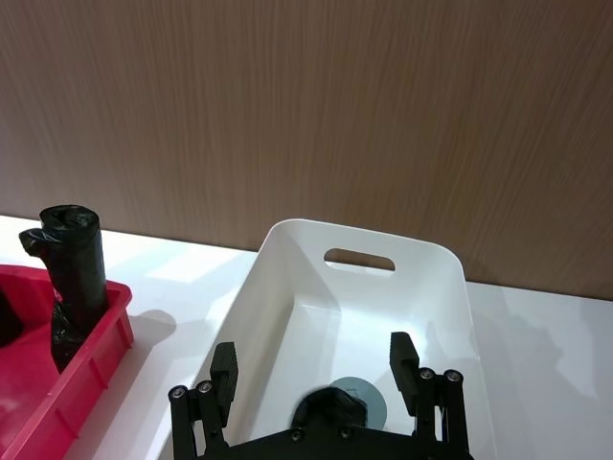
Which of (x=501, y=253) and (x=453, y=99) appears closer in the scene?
(x=453, y=99)

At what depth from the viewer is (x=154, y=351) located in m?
0.401

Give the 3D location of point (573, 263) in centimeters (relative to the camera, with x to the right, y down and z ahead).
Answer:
(34.5, 4.2, 48.0)

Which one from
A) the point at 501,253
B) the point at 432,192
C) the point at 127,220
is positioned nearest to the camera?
the point at 432,192

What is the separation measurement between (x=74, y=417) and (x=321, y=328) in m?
0.251

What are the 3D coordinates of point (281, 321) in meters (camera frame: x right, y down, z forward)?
(-0.027, 0.105, 0.437)

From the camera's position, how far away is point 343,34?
36.3 cm

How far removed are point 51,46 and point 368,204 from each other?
40.1cm

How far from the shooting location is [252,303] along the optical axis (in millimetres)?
352

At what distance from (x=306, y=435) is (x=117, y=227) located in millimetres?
529

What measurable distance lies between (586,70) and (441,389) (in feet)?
1.205

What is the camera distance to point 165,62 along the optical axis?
0.404m

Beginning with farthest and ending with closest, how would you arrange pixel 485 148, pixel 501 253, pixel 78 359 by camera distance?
pixel 501 253 > pixel 485 148 > pixel 78 359

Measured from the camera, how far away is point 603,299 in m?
0.508

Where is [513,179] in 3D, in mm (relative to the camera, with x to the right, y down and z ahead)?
(237, -58, 425)

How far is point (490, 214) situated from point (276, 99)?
0.289 metres

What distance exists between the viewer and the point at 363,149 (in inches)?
16.95

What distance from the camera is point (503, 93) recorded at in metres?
0.373

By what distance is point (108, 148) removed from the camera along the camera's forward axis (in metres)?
0.478

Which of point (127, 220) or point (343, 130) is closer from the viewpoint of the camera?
point (343, 130)

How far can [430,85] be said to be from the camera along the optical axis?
0.379 meters

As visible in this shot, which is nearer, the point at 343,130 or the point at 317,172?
the point at 343,130

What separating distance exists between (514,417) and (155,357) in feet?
1.215
